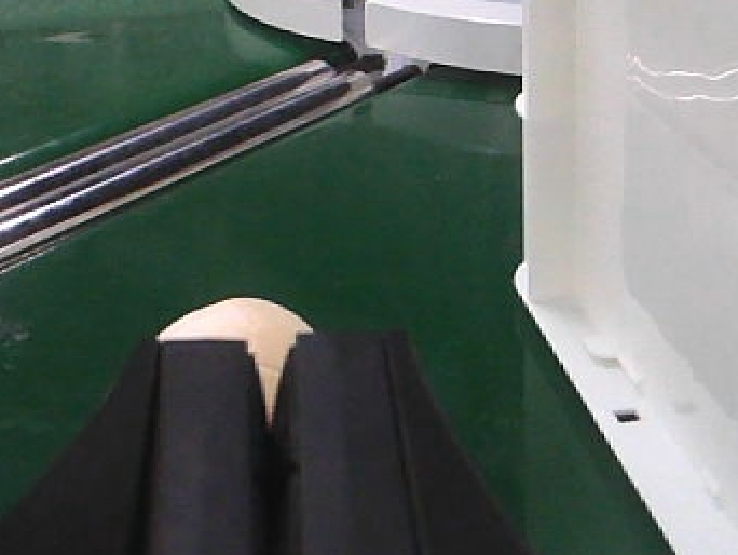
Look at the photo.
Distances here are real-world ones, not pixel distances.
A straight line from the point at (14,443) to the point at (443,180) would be 255 millimeters long.
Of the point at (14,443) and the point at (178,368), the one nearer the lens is the point at (178,368).
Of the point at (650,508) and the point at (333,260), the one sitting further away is the point at (333,260).
